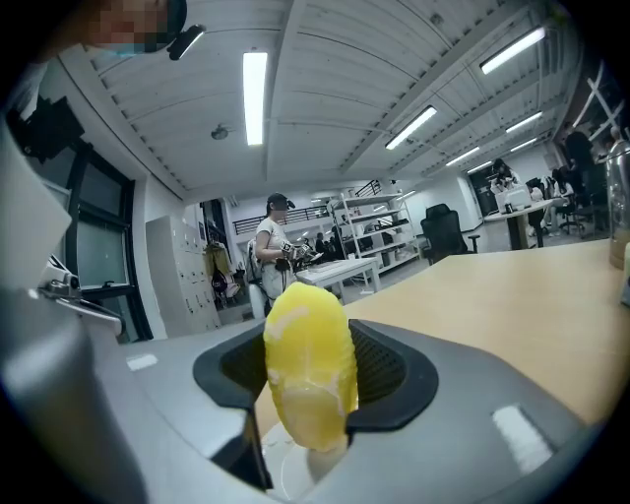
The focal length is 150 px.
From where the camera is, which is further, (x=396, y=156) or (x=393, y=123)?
(x=396, y=156)

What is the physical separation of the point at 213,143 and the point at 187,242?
1.519m

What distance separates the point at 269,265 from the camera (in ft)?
3.924

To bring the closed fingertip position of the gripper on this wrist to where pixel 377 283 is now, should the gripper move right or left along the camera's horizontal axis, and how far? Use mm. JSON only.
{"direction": "right", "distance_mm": 523}

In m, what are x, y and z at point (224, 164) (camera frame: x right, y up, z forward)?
(-1.633, 1.490, 2.265)

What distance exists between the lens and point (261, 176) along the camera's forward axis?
297.5 centimetres

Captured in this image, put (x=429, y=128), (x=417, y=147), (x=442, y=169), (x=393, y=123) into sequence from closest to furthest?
1. (x=393, y=123)
2. (x=429, y=128)
3. (x=417, y=147)
4. (x=442, y=169)

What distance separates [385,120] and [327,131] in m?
1.041

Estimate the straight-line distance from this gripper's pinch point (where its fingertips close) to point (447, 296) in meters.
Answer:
0.361

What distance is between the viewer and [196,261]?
1.920 metres

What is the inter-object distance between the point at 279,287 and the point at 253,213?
471.5 centimetres

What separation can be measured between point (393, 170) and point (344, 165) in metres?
1.759

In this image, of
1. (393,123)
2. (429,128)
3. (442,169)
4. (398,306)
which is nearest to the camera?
(398,306)

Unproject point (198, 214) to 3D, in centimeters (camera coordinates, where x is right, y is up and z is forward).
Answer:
(-301.3, 84.5, 323.2)

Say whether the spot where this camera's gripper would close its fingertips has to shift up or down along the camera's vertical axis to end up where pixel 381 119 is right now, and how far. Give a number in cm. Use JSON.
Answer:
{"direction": "up", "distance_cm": 228.3}

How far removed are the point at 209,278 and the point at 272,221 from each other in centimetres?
247.6

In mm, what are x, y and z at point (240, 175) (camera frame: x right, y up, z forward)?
(-1552, 1489, 2757)

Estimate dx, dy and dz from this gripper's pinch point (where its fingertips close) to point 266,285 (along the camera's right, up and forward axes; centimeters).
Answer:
(-39.9, -27.6, 108.3)

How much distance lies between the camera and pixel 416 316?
0.255m

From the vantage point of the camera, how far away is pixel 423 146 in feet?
9.441

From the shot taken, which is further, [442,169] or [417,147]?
[442,169]

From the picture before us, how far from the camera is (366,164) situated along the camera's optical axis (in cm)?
358.0

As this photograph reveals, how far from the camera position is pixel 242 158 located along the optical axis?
7.513 ft

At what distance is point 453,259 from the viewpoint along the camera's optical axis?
48.0 cm

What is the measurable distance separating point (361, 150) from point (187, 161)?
3277 millimetres

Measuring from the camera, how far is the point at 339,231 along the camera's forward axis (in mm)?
3473

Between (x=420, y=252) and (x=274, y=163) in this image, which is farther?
(x=420, y=252)
